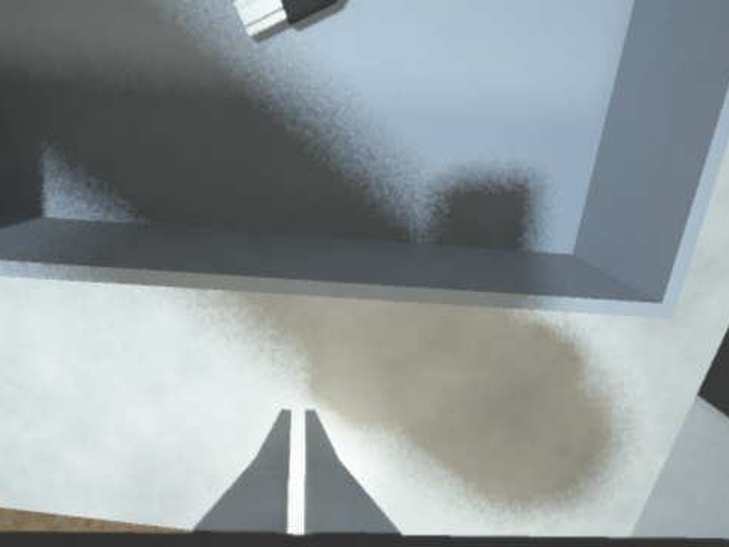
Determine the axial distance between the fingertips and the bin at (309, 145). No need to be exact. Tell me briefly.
12 cm or so.
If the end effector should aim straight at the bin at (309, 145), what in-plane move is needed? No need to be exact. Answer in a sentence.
The move is 0 cm right and 5 cm up.
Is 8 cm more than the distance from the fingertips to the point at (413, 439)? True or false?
False
